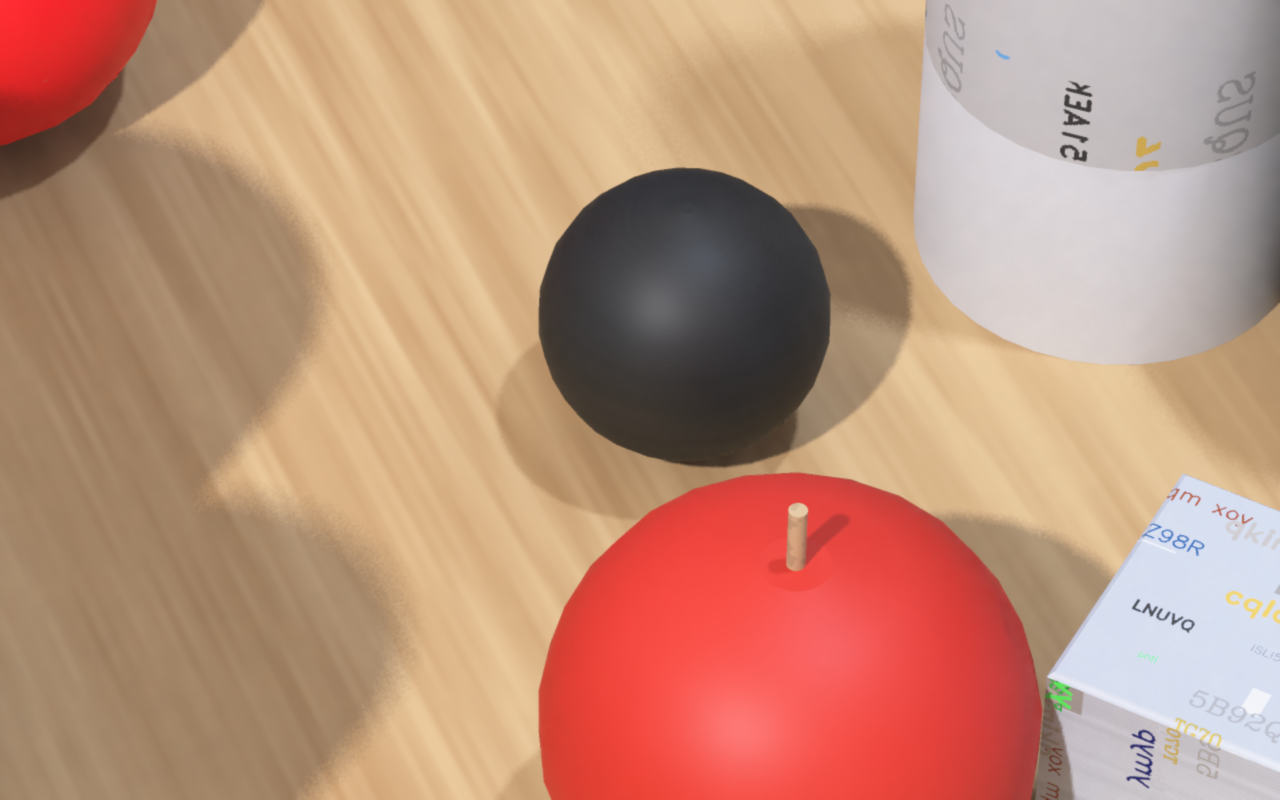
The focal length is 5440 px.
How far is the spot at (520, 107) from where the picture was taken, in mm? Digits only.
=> 857
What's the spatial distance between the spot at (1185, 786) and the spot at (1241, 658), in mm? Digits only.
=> 19
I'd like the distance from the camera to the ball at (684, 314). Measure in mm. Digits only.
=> 773
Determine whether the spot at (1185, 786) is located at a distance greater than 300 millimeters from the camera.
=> Yes.
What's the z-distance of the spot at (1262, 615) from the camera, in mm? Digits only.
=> 728
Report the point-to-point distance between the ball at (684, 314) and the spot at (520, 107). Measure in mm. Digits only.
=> 94
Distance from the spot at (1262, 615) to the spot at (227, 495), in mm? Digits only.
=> 160
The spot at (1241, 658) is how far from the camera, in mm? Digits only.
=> 723
